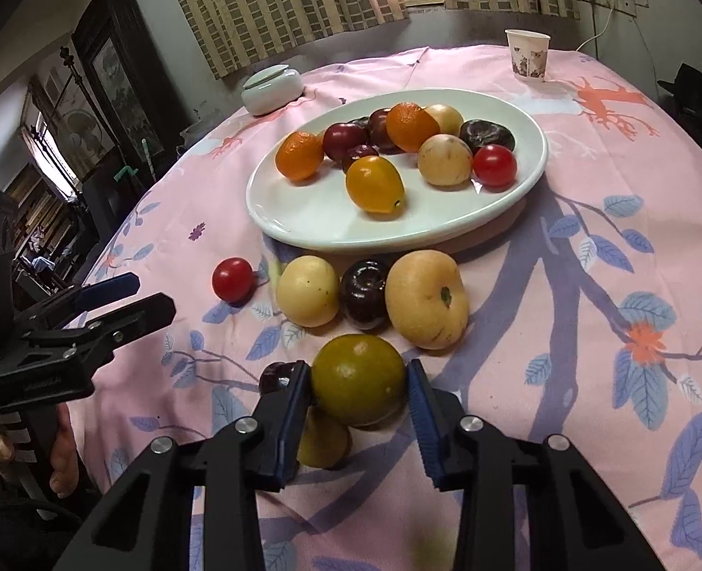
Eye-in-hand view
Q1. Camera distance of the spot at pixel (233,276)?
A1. 7.6 in

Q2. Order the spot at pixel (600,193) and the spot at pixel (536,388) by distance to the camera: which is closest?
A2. the spot at pixel (536,388)

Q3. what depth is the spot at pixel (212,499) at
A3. 1.8 in

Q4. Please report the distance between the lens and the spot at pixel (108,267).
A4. 13.8 in

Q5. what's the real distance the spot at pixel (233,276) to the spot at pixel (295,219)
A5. 2.8 in

